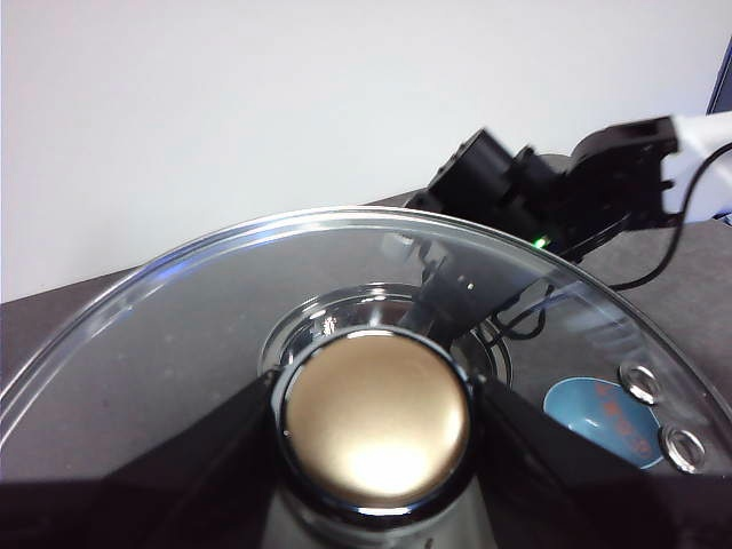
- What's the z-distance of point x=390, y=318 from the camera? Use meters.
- Around 0.209m.
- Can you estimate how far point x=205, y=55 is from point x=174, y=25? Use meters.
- Around 0.055m.
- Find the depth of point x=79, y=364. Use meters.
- Around 0.165m.
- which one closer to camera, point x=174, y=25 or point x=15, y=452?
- Point x=15, y=452.
